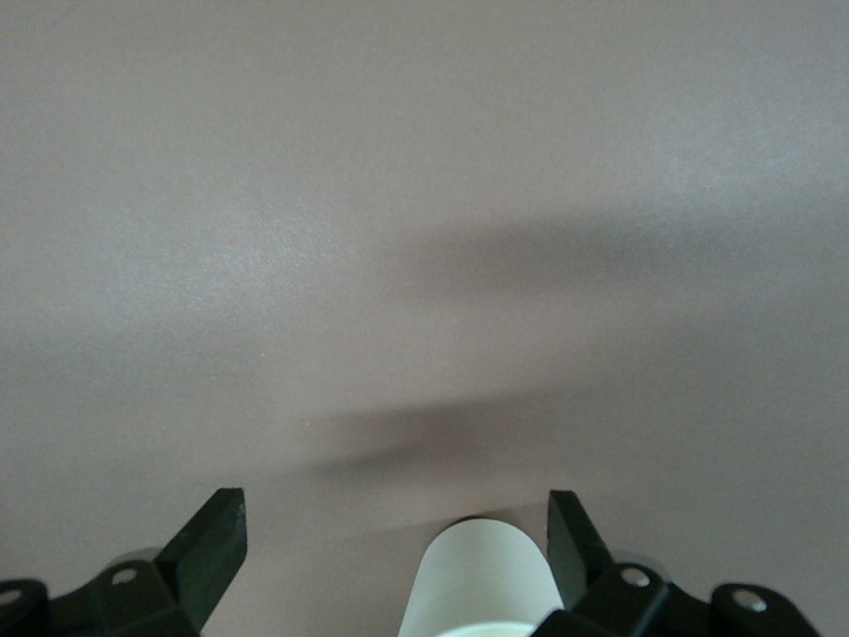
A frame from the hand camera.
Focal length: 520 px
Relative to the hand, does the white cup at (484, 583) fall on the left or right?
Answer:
Right
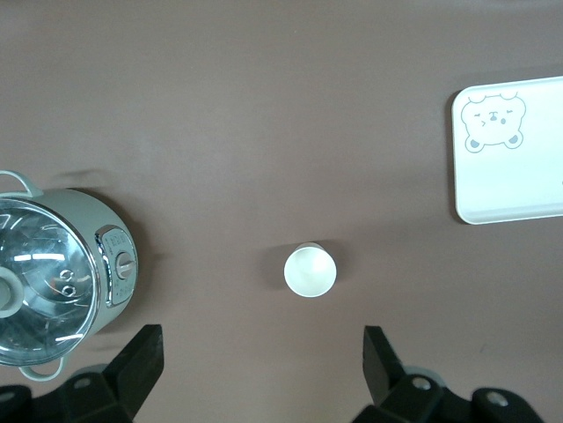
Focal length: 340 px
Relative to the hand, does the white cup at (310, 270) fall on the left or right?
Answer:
Right
